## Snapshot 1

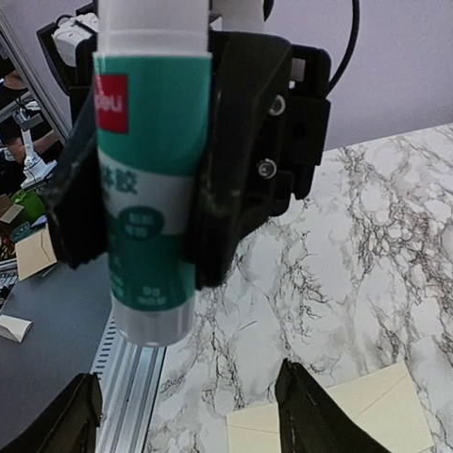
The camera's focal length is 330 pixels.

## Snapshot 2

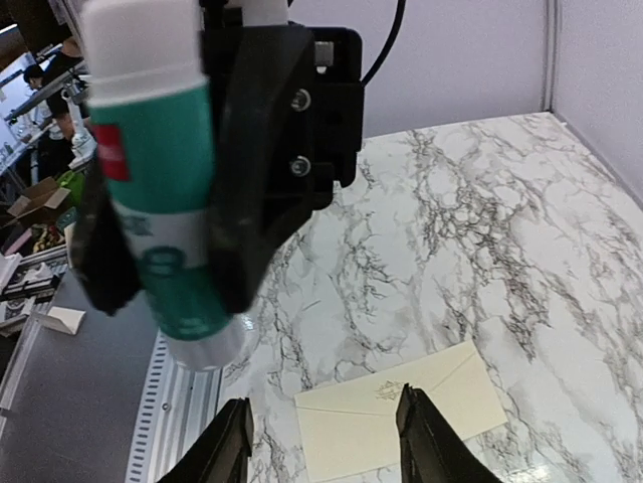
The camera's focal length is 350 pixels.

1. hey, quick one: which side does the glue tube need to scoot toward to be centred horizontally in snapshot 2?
right
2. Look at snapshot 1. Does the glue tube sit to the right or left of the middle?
left
